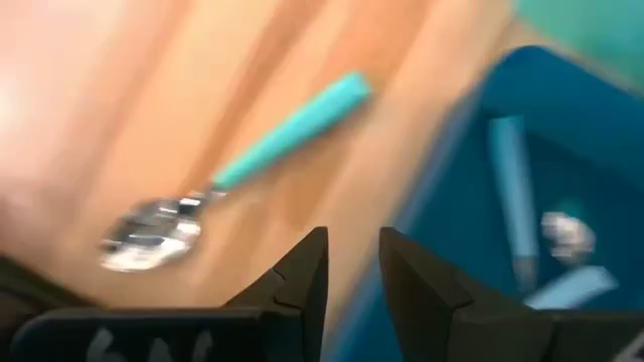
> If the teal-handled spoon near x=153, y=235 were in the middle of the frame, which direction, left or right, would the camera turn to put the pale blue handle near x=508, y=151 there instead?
right
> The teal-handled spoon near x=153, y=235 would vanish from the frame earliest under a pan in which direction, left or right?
right
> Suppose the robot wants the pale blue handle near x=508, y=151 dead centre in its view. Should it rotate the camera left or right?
right
